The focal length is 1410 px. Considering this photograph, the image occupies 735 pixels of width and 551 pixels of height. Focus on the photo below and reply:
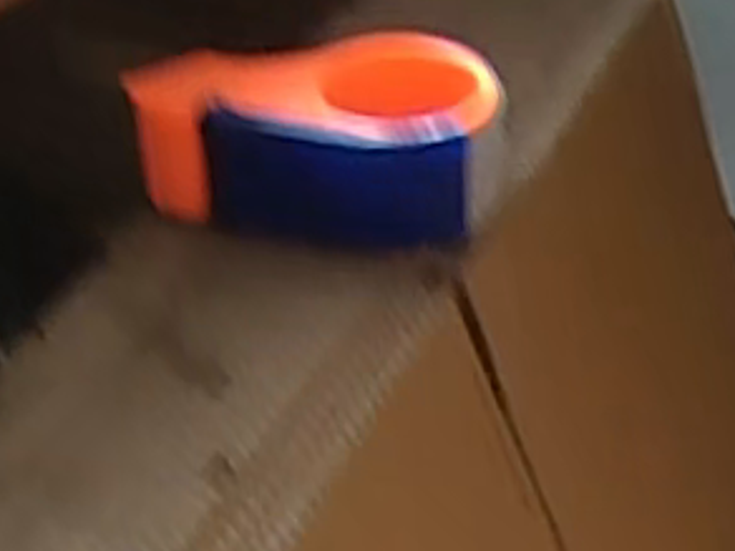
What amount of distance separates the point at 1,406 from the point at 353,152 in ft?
0.555

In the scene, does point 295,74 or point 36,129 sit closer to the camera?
point 295,74

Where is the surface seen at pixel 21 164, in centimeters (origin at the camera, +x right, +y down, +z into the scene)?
(-25.8, -8.2, 106.2)

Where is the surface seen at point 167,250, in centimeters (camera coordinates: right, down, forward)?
(-8.5, -1.1, 60.2)

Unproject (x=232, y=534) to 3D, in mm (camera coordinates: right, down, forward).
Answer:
(-46, 89, 485)

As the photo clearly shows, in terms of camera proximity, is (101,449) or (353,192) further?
(353,192)

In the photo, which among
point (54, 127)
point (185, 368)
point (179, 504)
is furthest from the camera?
point (54, 127)

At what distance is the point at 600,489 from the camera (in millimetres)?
902

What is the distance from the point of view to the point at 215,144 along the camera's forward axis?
588 mm

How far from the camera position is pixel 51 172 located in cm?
106.4

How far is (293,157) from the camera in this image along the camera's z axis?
0.581m

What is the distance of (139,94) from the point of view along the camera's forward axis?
0.587 meters

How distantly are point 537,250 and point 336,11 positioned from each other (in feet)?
0.852

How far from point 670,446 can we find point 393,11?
0.344 m

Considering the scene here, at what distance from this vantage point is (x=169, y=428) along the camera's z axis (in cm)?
52.3

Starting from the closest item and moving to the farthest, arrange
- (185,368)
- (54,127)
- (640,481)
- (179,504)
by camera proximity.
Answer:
(179,504)
(185,368)
(640,481)
(54,127)

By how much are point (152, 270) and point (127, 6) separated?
0.394 meters

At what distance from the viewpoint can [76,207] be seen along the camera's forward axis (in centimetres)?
109.2

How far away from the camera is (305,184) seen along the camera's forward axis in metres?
0.595

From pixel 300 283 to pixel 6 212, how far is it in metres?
0.578

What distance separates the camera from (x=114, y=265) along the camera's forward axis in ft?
1.943

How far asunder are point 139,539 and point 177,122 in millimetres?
181
